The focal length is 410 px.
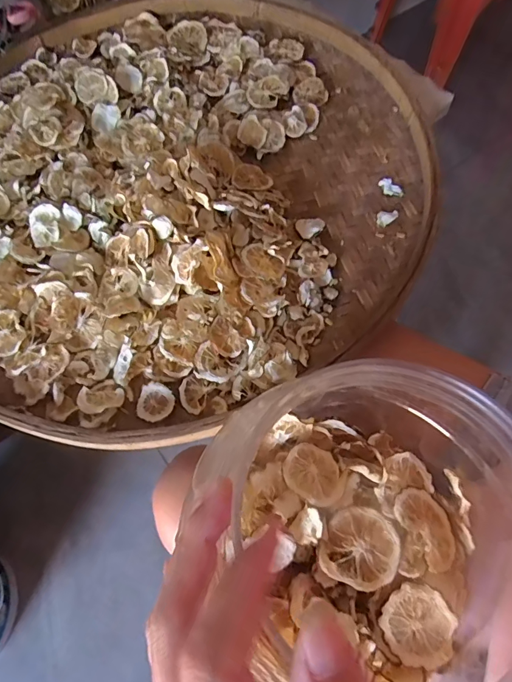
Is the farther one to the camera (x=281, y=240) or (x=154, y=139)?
(x=154, y=139)

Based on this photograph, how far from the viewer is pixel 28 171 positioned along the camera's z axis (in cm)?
51.6

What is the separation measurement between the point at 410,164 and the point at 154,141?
32.0 centimetres

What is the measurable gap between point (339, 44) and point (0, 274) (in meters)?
0.557

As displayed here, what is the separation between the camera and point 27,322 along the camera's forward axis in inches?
16.77

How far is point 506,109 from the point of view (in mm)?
1212

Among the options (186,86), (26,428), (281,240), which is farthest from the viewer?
(186,86)

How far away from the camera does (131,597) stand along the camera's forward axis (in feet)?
2.500

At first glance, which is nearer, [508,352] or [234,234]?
[234,234]

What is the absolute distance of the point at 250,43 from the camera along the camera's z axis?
0.593m

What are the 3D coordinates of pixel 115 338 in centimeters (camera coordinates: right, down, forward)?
(-14.1, -0.3, 41.2)

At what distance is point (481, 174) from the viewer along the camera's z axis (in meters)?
1.114

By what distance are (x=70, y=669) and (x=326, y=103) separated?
100.1 centimetres

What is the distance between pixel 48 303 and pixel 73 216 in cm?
10.8

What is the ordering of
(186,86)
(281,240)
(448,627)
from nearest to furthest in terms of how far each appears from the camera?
(448,627)
(281,240)
(186,86)

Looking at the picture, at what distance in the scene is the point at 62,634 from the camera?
2.429 ft

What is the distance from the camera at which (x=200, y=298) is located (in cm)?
41.9

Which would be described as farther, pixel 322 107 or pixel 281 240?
pixel 322 107

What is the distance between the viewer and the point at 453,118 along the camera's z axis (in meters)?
1.183

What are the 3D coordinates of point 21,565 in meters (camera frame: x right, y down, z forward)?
(-0.452, 0.433, 0.789)

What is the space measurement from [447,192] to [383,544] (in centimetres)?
98.3

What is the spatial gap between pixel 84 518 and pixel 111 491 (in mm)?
71

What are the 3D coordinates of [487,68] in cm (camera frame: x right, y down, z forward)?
(64.4, -75.8, 117.0)
